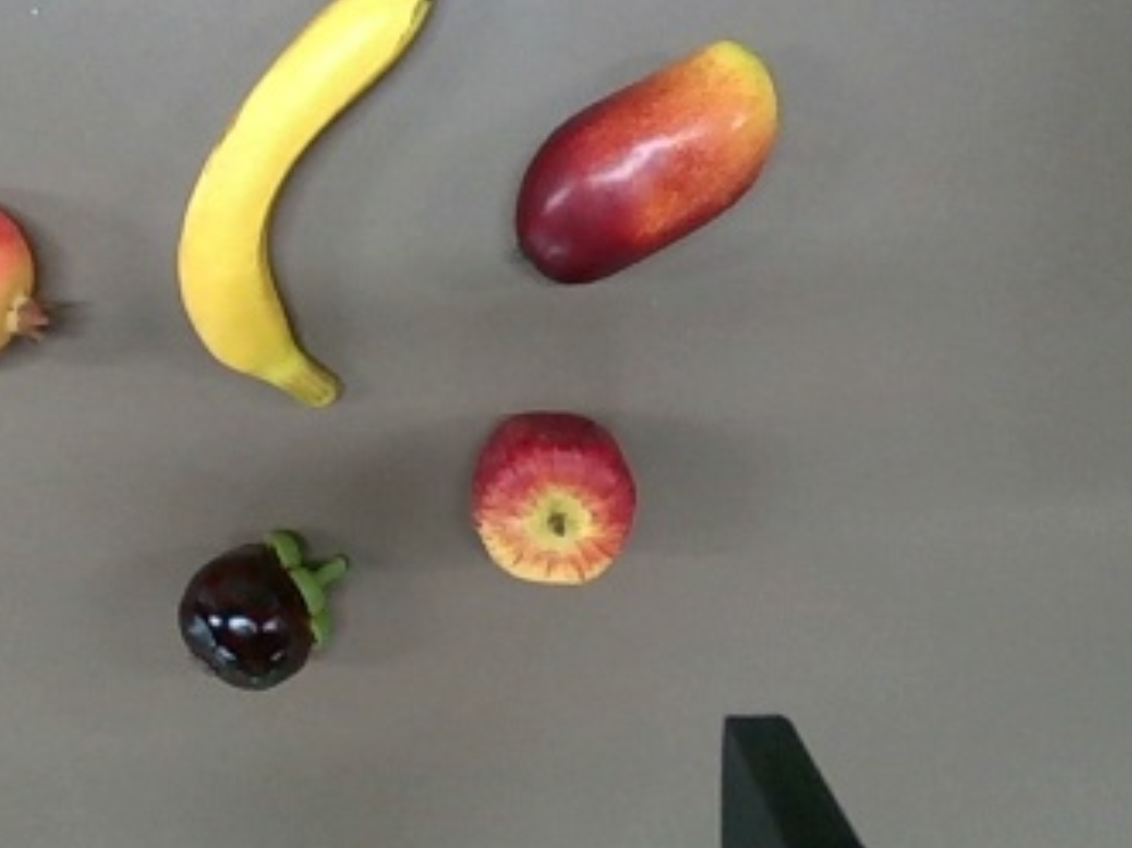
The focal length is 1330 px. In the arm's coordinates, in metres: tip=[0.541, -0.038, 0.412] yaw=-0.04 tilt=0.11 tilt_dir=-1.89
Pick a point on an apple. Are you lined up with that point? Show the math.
Apple: pixel (555, 483)
Going straight down, the gripper lands at: (431, 203)
Offset right in the picture ≈ 0.051 m
Offset up in the picture ≈ -0.107 m
Picture right, in the arm's axes = (cos(yaw), sin(yaw)) = (cos(-0.04), sin(-0.04)) = (0.999, -0.040)
Picture up, in the arm's axes = (-sin(yaw), cos(yaw)) = (0.040, 0.999)
Move = offset right * picture right + offset up * picture up = 0.051 * (0.999, -0.040) + (-0.107) * (0.040, 0.999) = (0.047, -0.109) m
Target = tip + move = (0.541, -0.038) + (0.047, -0.109) = (0.588, -0.147) m
Distance to move = sqrt(0.047^2 + (-0.109)^2) = 0.119 m
Lined up (within 0.02 m)? 0.119 >= 0.02, so no
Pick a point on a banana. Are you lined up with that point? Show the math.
Banana: pixel (357, 39)
Going straight down, the gripper lands at: (431, 203)
Offset right in the picture ≈ -0.027 m
Offset up in the picture ≈ 0.072 m
Picture right, in the arm's axes = (cos(yaw), sin(yaw)) = (cos(-0.04), sin(-0.04)) = (0.999, -0.040)
Picture up, in the arm's axes = (-sin(yaw), cos(yaw)) = (0.040, 0.999)
Move = offset right * picture right + offset up * picture up = -0.027 * (0.999, -0.040) + 0.072 * (0.040, 0.999) = (-0.024, 0.073) m
Target = tip + move = (0.541, -0.038) + (-0.024, 0.073) = (0.517, 0.035) m
Distance to move = sqrt((-0.024)^2 + 0.073^2) = 0.077 m
Lined up (within 0.02 m)? 0.077 >= 0.02, so no
